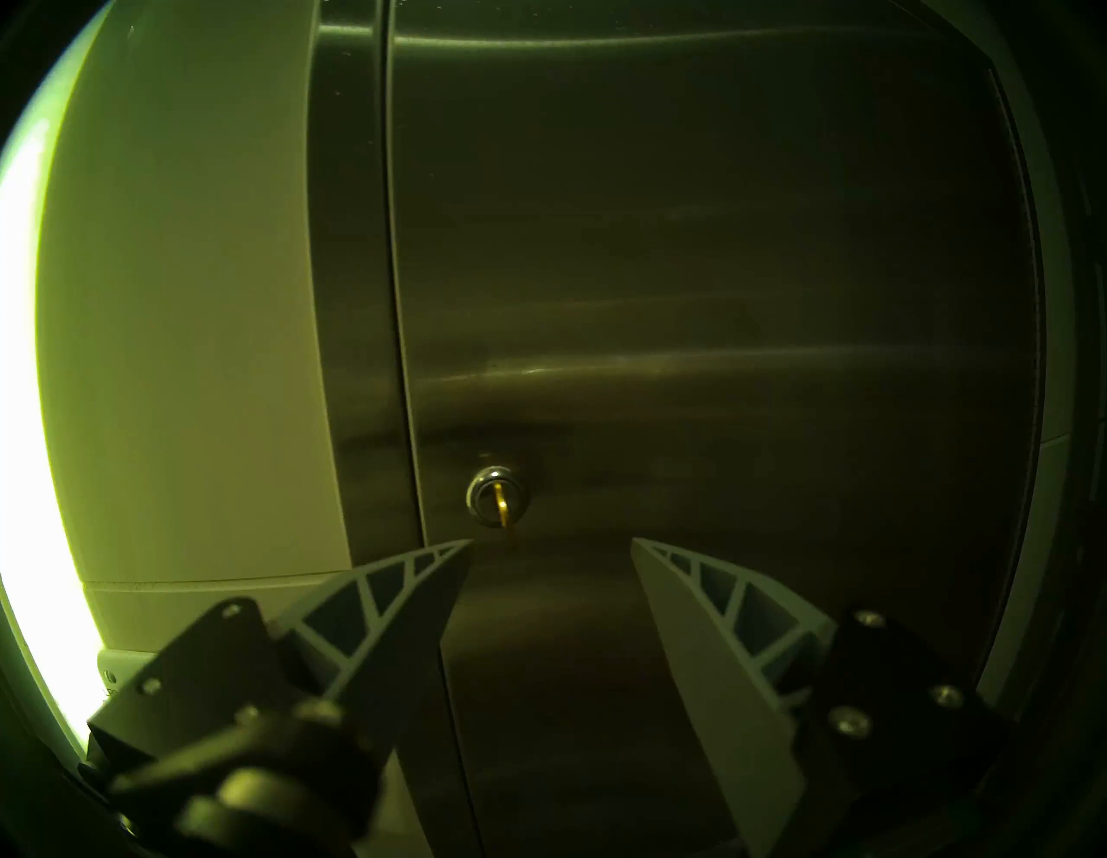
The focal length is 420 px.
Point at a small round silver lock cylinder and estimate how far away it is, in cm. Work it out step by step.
Pixel: (481, 488)
Opposite edges: (465, 497), (528, 497)
Size in the image = 528 - 465 = 63 px
Actual size: about 2.1 cm
Depth = focal length * actual size / size in the image = 420 * 2.1 / 63 = 14.0 cm
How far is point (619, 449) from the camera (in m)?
0.15
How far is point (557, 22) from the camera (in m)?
0.12
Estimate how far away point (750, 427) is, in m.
0.15
